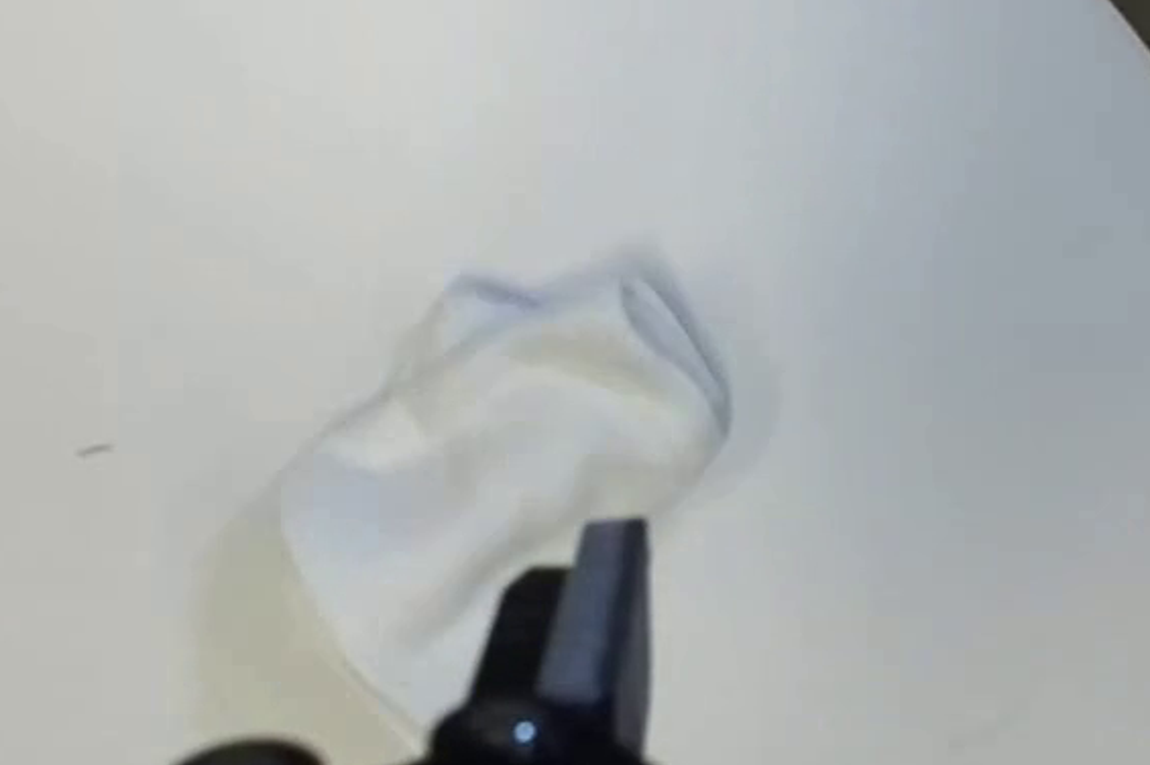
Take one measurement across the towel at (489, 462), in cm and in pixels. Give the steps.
Actual size ≈ 16.1 cm
Edges: (323, 617), (670, 294)
Apparent size = √((670 − 323)² + (617 − 294)²) = 474 px
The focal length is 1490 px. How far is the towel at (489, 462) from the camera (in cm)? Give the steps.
Distance from the camera = focal length × actual size ÷ apparent size = 1490 × 16.1 ÷ 474 = 50.6 cm
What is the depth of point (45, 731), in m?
0.55
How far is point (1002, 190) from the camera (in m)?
0.49
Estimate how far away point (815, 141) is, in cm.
48.4
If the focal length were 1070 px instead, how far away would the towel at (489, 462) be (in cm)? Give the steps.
Distance from the camera = focal length × actual size ÷ apparent size = 1070 × 16.1 ÷ 474 = 36.3 cm
